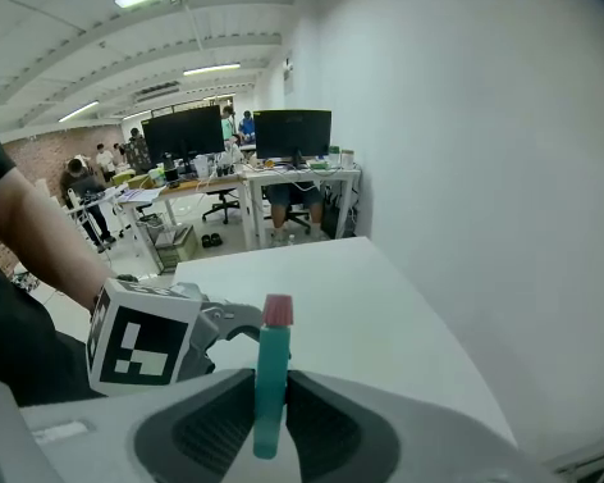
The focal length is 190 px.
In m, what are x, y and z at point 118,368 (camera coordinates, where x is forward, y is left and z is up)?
(0.071, 0.113, -0.076)

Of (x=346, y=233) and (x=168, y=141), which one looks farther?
(x=346, y=233)

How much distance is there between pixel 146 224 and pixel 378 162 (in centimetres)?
206.0

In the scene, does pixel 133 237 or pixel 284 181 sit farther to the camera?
pixel 133 237

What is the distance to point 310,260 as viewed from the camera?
21.13 inches

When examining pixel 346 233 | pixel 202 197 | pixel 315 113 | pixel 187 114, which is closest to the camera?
pixel 187 114

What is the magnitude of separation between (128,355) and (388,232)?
5.478 feet

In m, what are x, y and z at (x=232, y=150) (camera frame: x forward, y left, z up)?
(1.611, 0.597, 0.832)

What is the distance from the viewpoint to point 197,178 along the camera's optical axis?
1396 millimetres

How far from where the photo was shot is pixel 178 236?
5.444ft

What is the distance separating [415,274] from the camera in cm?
130.0

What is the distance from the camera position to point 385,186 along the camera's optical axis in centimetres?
148.6

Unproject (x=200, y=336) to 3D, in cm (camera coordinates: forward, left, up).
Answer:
(13.0, 8.2, -7.6)

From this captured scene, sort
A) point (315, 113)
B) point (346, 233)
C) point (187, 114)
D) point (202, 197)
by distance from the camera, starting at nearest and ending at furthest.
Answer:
point (187, 114)
point (315, 113)
point (346, 233)
point (202, 197)

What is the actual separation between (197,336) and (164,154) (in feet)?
4.87

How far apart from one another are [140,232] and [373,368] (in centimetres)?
185.6

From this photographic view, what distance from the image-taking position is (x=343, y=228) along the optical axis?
189.5 cm

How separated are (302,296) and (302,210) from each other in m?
2.12

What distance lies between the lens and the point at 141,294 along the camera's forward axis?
0.09 meters

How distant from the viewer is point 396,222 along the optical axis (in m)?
1.44

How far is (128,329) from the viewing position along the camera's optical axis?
8.1 centimetres

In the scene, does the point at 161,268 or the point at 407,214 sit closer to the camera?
the point at 407,214

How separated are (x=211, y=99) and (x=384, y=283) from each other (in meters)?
7.09
